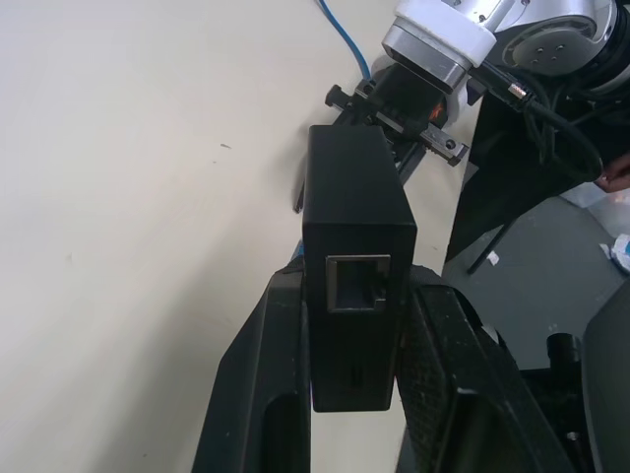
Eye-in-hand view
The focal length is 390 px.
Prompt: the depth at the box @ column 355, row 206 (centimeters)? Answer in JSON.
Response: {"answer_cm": 7.4}

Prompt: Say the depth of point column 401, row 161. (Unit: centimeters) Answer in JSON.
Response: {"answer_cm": 25.2}

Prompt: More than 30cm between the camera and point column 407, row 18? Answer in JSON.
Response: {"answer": false}

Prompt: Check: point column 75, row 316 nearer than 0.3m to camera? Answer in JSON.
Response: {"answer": true}

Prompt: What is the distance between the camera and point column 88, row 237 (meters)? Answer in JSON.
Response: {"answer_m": 0.178}

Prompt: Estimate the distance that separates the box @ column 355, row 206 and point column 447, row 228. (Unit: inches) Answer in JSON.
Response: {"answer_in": 8.7}

